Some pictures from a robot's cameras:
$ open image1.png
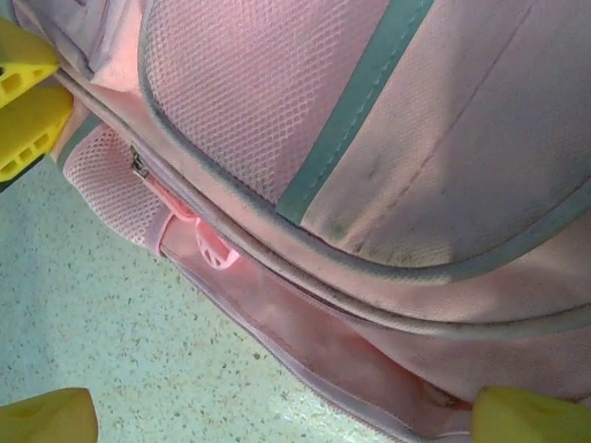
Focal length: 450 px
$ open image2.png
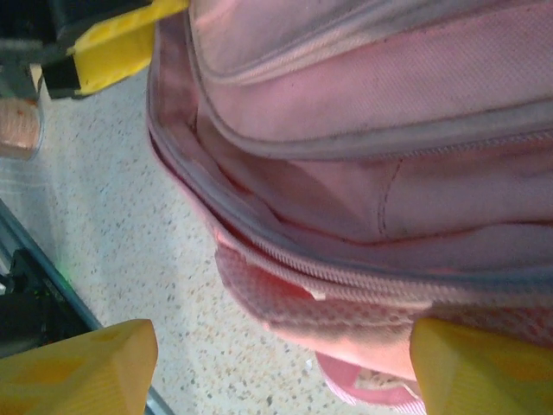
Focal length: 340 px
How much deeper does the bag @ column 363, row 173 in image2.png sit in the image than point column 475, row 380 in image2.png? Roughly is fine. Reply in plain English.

That's about 43 mm.

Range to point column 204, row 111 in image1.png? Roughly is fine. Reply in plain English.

Somewhere near 146 mm.

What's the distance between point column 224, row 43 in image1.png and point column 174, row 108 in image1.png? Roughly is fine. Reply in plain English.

Around 27 mm.

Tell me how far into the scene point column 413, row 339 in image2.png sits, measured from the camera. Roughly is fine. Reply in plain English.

91 mm from the camera.

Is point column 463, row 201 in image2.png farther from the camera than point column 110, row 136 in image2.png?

no

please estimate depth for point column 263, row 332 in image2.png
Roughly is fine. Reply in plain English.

191 mm from the camera.

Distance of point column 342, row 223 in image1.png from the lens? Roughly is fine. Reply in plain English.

Roughly 130 mm.

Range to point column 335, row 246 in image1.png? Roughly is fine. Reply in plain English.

Maybe 132 mm.

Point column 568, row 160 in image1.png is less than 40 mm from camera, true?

no

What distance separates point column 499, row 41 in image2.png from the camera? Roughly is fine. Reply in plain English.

Roughly 77 mm from the viewpoint.

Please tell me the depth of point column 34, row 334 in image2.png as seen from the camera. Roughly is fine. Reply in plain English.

About 308 mm.

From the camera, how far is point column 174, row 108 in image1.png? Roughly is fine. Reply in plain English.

Point column 174, row 108 in image1.png sits about 151 mm away.

